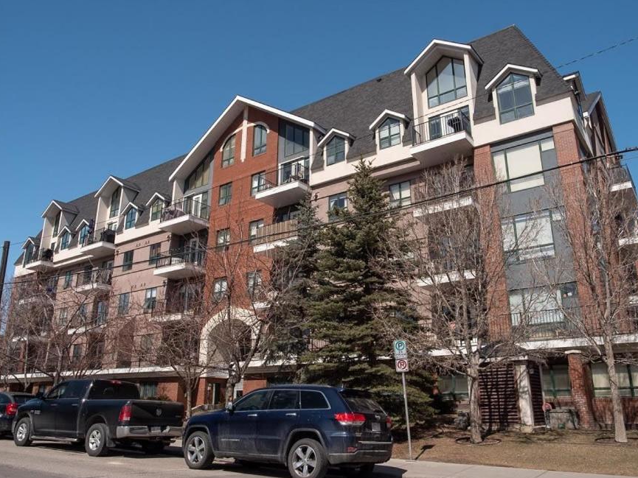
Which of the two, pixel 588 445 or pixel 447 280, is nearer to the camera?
pixel 588 445

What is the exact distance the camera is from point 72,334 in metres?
30.8

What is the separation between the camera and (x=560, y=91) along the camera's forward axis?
2300 centimetres

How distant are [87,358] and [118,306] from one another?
3.58m

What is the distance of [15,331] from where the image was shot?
34.7 metres

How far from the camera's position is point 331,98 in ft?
120

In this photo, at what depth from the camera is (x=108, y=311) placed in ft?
111

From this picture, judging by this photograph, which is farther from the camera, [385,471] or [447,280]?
[447,280]

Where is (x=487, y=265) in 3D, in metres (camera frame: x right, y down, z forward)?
(5.66, 0.89, 17.72)

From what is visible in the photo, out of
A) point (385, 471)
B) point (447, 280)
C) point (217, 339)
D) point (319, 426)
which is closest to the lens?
point (319, 426)

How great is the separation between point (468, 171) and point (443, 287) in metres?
8.54

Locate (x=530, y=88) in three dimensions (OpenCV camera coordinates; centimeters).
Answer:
(971, -694, 2418)

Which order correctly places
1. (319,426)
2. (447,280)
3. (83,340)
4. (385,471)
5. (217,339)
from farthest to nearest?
(83,340) → (217,339) → (447,280) → (385,471) → (319,426)

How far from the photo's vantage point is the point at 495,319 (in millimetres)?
19277

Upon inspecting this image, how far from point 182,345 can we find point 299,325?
6.50 metres

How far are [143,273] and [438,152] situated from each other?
23196 mm

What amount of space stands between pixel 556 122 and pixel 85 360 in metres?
29.1

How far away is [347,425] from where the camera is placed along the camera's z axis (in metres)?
9.76

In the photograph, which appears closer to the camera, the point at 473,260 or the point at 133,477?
the point at 133,477

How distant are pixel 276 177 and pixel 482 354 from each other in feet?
61.6

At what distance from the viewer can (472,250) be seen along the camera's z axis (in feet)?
57.8

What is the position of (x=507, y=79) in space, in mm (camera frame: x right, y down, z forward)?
(8914, -7557, 24885)

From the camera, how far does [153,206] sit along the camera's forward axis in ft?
131
